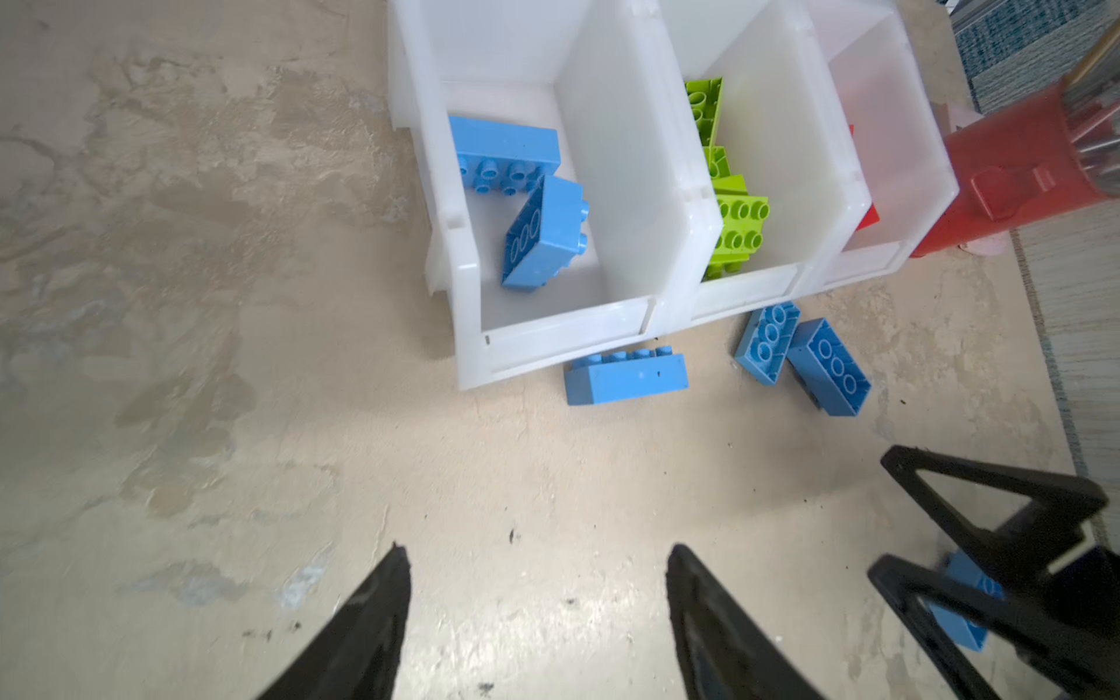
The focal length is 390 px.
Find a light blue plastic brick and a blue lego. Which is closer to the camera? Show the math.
Light blue plastic brick: at (647, 373), depth ~ 21.7 cm
Blue lego: at (764, 346), depth ~ 28.2 cm
Depths: 21.7 < 28.2
Closer to the camera: light blue plastic brick
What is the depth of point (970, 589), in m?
0.150
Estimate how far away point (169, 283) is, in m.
0.175
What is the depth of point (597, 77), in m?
0.219
